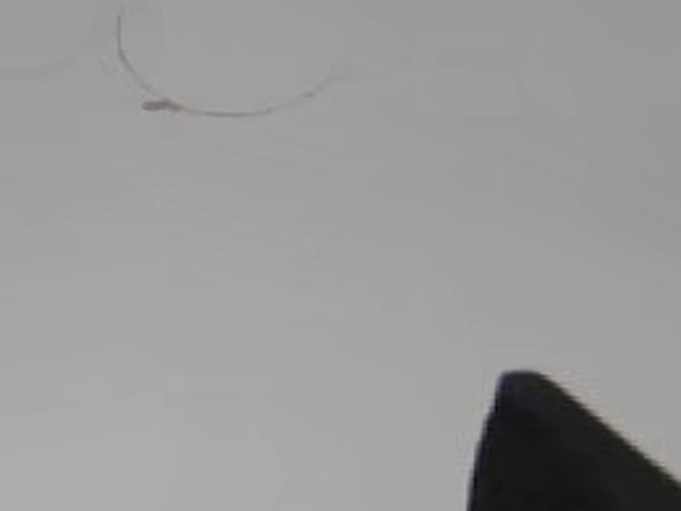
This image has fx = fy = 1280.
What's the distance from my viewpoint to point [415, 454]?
35.7 centimeters

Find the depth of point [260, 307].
38.1 centimeters

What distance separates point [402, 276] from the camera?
39.2 centimeters

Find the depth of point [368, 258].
39.5 centimeters

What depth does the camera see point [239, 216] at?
40.1 centimeters

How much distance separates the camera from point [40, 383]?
36.1 centimeters

